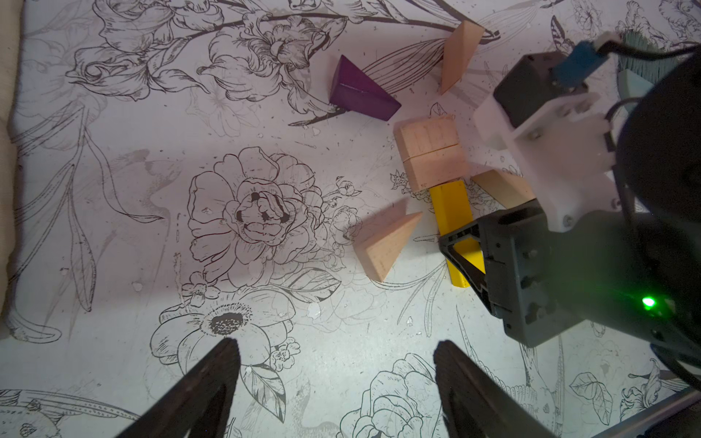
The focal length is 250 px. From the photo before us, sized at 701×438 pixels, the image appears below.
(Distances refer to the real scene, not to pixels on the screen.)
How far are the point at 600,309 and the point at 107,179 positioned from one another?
30.5cm

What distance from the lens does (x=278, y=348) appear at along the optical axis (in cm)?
19.2

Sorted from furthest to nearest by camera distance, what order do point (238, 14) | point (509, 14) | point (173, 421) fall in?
point (509, 14) → point (238, 14) → point (173, 421)

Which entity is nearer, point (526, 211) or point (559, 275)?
point (559, 275)

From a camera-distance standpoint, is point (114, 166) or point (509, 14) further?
point (509, 14)

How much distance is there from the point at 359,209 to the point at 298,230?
0.06 metres

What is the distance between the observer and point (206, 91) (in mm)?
199

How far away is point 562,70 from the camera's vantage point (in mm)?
138

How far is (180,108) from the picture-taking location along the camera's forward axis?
19.3 cm

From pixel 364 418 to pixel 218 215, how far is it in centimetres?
19.5

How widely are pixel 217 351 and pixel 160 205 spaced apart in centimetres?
14.0

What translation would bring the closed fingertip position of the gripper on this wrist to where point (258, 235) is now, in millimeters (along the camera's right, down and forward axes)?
(-64, -35, 102)

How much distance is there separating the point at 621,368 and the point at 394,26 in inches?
17.22

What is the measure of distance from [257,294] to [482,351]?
0.22 metres

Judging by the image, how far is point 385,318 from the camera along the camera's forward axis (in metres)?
0.22

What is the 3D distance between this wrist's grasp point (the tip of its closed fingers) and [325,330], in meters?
0.11

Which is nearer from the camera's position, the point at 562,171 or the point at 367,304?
the point at 562,171

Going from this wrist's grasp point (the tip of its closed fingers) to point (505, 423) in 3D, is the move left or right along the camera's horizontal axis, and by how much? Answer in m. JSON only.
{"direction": "right", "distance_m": 0.040}

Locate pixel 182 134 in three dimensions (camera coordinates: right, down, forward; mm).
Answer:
(-121, -59, 191)

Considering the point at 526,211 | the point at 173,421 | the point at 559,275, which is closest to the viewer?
the point at 173,421

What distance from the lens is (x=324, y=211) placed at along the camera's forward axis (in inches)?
8.39

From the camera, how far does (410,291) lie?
22.5cm

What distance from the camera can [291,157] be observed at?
0.21 meters

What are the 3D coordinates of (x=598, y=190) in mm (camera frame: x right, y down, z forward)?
(158, -14, 149)

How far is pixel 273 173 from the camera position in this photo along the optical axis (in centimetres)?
20.5

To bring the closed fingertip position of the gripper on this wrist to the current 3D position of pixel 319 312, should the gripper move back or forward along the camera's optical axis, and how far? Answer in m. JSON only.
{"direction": "forward", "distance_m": 0.107}

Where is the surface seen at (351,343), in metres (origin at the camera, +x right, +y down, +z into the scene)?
(0.010, 0.101, 0.206)
